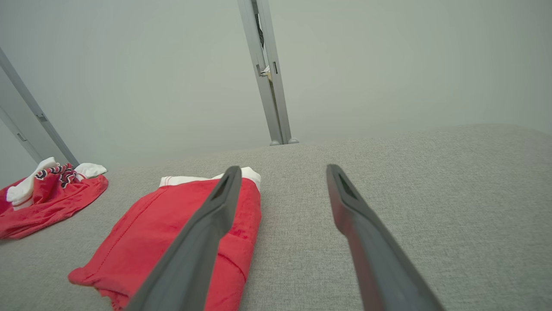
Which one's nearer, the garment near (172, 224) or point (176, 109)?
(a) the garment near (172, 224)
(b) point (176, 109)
a
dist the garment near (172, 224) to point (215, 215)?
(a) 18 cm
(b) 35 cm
a
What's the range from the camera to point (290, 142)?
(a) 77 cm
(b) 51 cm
a
